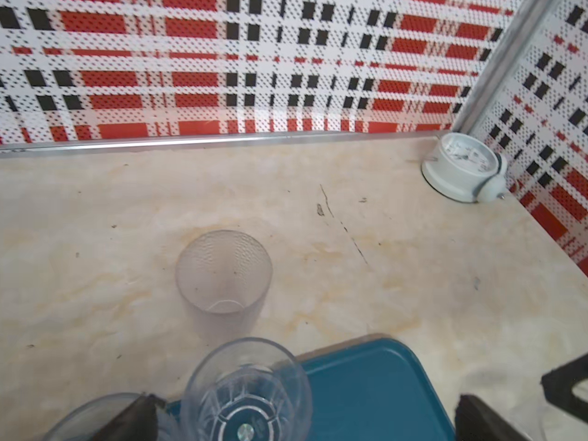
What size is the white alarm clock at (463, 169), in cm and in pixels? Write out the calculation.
Real size ≈ 12.9 cm
Edge pixels: (434, 149), (503, 196)
Size in the image = √((503 − 434)² + (196 − 149)²) = 83 px
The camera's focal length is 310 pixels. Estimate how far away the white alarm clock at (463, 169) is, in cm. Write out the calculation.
Distance = focal length × real size ÷ size in the image = 310 × 12.9 ÷ 83 = 48.2 cm
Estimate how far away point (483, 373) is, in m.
0.353
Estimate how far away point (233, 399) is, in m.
0.282
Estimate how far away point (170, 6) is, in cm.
40.0
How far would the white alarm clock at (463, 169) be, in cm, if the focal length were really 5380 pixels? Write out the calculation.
Distance = focal length × real size ÷ size in the image = 5380 × 12.9 ÷ 83 = 836.2 cm
